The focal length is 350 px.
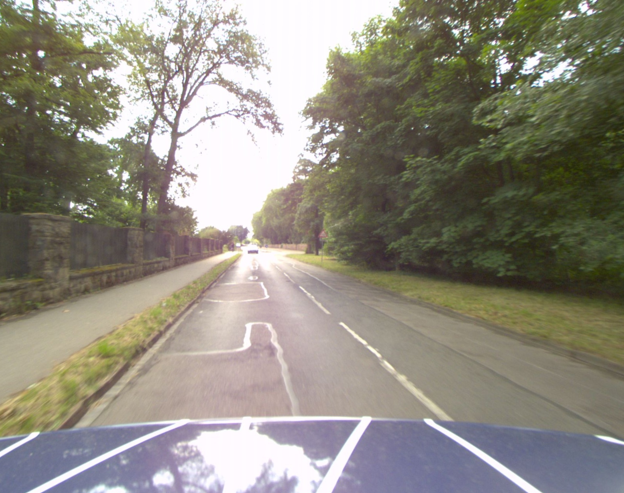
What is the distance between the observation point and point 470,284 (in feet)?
53.6

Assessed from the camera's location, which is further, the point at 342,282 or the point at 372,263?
the point at 372,263

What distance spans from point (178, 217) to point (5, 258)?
74.6 ft

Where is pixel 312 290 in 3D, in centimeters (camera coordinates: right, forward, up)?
(-10, 1424, -170)

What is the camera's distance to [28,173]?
35.8 feet

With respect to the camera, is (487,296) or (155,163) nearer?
(487,296)

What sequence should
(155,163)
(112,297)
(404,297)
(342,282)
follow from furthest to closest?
(155,163)
(342,282)
(404,297)
(112,297)

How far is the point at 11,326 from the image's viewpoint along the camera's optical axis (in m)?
5.73

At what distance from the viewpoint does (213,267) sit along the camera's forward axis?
2194cm

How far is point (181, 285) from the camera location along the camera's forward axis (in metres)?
13.0

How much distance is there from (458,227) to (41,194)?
14.2m

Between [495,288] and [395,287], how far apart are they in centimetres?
353

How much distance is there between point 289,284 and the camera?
50.7ft

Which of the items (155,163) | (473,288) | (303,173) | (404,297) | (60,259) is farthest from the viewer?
(303,173)

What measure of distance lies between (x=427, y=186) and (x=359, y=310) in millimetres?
6263

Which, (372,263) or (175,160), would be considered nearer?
(372,263)

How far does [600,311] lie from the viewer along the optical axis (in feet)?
34.2

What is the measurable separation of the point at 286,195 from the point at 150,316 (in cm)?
5440

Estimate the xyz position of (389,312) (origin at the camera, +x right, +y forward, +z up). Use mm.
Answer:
(1970, 10154, -1769)

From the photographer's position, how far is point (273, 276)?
1957cm

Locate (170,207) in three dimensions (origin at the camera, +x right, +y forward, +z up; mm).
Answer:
(-11472, 26861, 3124)

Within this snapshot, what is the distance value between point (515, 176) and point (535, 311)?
35.5ft

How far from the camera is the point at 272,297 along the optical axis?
37.7ft
